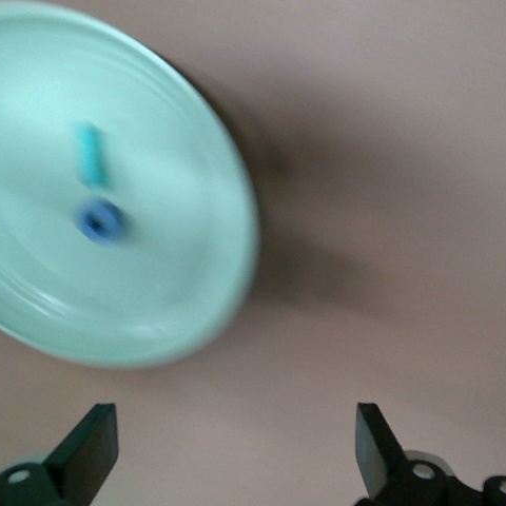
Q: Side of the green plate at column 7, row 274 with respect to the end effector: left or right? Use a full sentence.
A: In this image, the green plate at column 7, row 274 sits on the gripper's left.
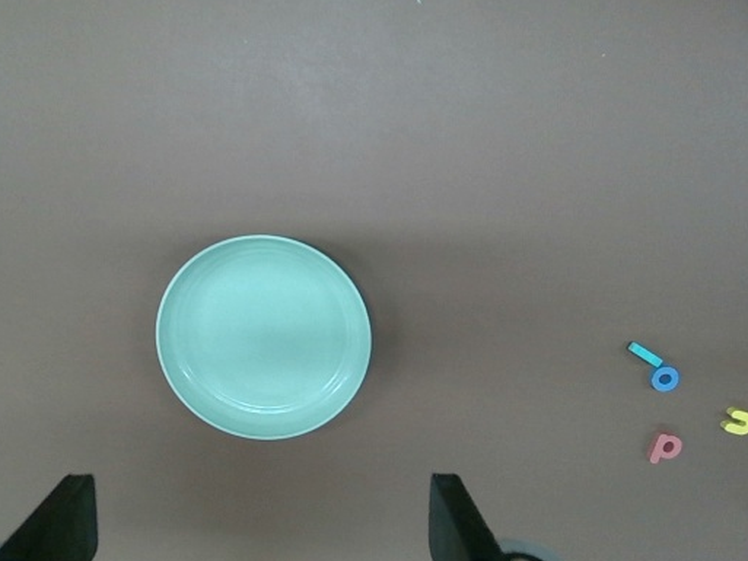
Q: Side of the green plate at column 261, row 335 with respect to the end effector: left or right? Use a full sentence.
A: In this image, the green plate at column 261, row 335 sits on the gripper's left.
